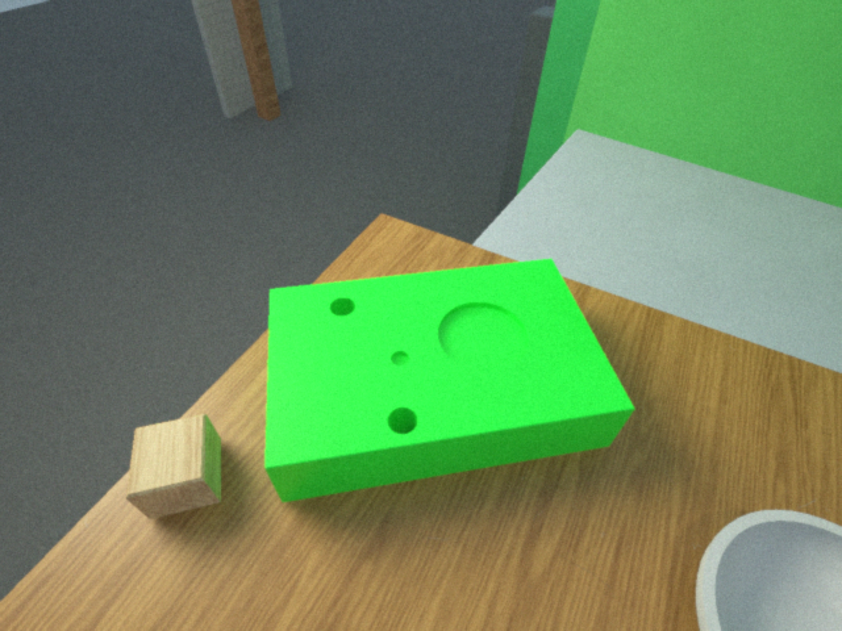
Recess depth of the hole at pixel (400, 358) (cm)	0.4 cm
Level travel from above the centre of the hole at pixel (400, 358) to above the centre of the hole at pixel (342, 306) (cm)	4.9 cm
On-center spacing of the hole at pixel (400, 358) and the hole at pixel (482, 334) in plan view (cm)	4.8 cm
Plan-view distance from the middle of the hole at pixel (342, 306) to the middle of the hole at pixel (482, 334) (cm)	8.0 cm
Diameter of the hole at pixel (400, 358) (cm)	1.0 cm
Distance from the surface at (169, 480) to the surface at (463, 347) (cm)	15.4 cm
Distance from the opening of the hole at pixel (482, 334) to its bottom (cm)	0.4 cm
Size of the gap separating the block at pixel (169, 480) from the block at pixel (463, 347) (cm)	2.9 cm
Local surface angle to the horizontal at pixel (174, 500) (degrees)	90 degrees
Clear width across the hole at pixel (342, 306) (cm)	1.5 cm
